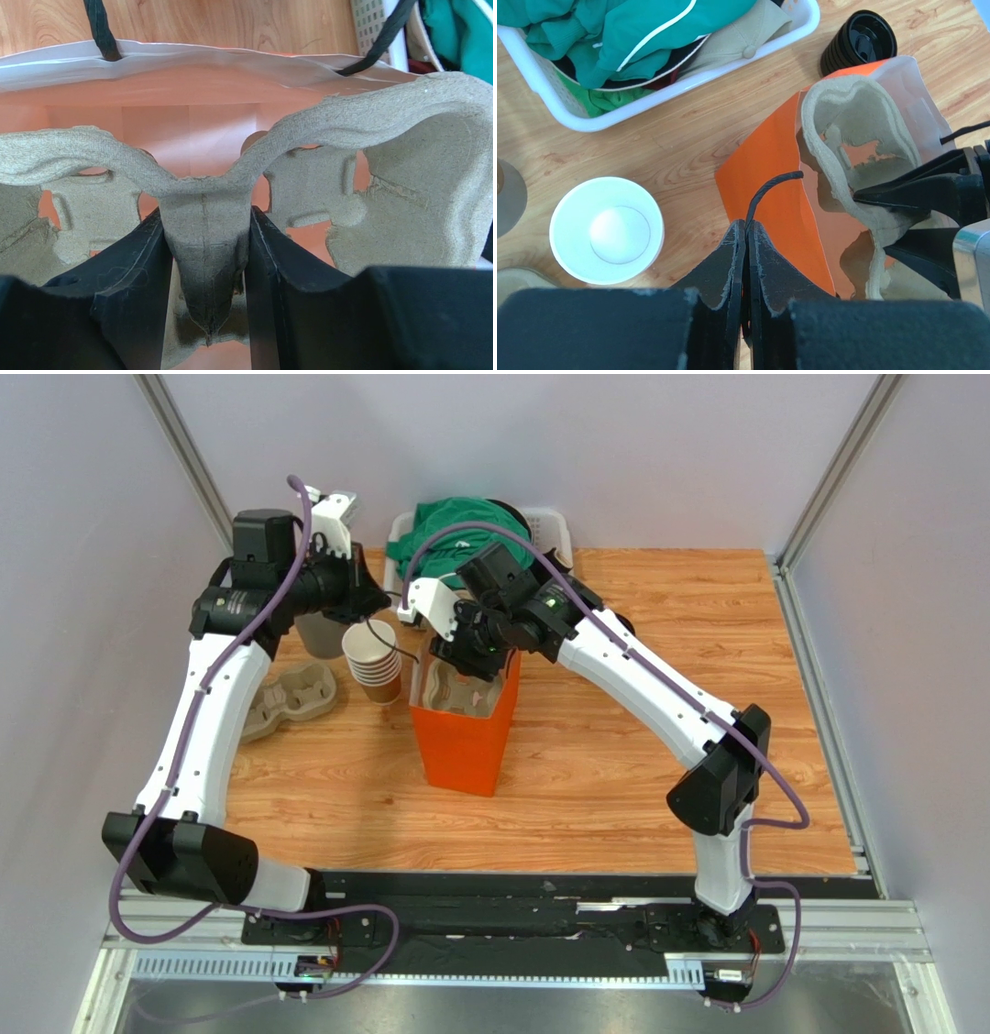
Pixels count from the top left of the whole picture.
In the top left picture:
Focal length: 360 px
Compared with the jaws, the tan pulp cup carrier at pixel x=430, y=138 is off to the right.
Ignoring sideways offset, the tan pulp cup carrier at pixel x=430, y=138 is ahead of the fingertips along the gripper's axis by 1 cm.
